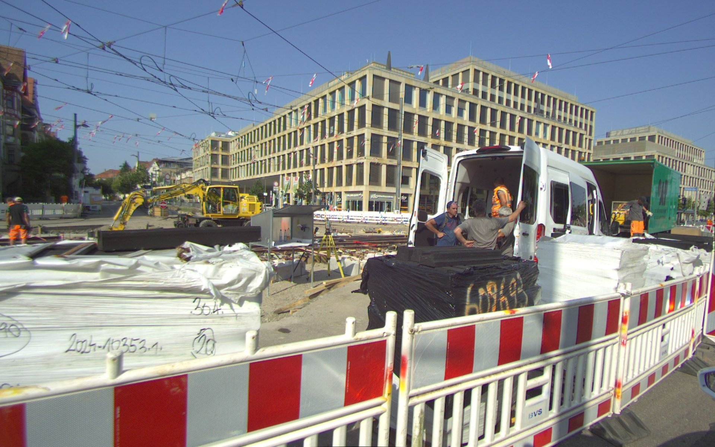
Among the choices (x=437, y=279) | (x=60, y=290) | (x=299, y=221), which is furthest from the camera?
(x=299, y=221)

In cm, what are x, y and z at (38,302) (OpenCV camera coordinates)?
(-522, 119, 596)

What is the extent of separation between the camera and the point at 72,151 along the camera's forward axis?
4996 cm

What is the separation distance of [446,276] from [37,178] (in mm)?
63250

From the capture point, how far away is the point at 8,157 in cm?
5064

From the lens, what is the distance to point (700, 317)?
182 inches

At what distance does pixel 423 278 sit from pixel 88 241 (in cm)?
1469

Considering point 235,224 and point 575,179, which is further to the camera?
point 235,224

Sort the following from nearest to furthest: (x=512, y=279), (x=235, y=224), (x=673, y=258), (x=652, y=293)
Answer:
(x=512, y=279), (x=652, y=293), (x=673, y=258), (x=235, y=224)

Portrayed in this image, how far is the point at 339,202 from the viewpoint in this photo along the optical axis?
54253 mm

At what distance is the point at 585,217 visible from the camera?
8531 mm

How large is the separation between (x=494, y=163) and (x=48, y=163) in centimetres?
5924

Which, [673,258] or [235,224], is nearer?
[673,258]

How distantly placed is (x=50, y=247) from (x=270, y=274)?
723 cm

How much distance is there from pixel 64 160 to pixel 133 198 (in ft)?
130

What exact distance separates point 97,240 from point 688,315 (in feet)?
56.7

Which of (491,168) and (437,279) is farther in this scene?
(491,168)

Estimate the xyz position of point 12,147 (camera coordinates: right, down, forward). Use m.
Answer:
(-47.88, -10.41, 50.46)

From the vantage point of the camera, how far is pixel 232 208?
22.4m

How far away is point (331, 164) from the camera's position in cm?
5631

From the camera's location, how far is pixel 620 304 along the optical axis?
292 centimetres

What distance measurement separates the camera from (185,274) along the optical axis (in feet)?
5.11

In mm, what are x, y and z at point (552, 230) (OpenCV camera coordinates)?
(3429, 77, 6557)
